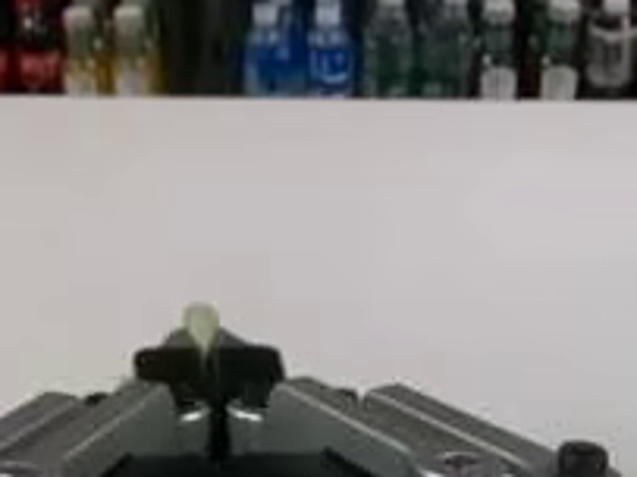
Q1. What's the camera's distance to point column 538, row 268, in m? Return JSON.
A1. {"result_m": 0.49}

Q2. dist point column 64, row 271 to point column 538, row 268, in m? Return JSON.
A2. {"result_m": 0.22}

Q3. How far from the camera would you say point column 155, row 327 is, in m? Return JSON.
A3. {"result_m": 0.45}

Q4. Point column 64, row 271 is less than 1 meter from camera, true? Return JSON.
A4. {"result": true}

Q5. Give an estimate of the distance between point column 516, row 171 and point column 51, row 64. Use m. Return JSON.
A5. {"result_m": 0.97}

